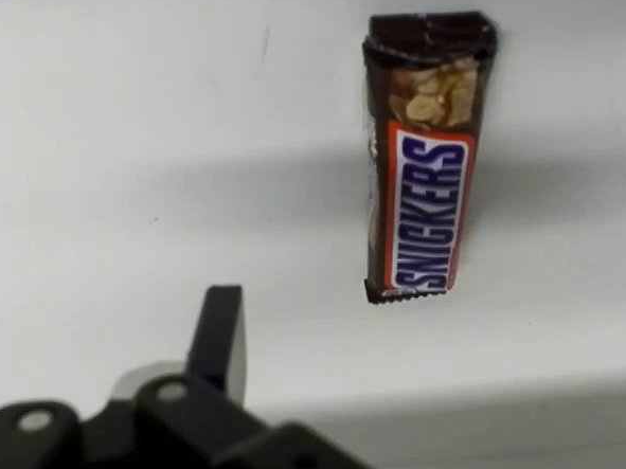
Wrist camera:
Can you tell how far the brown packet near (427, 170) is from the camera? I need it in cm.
The brown packet near (427, 170) is at a depth of 22.5 centimeters.
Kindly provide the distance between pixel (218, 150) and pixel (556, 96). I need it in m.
distance from pixel (218, 150) to pixel (556, 96) is roughly 0.103 meters
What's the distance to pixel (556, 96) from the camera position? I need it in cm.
The z-distance from the camera to pixel (556, 96) is 23.0 centimeters.
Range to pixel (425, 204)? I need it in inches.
From the lens, pixel (425, 204) is about 9.3 inches away.
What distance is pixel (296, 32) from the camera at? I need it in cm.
Seen from the camera, pixel (296, 32) lies at a depth of 20.6 centimeters.
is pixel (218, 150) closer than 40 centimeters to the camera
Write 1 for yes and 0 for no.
1
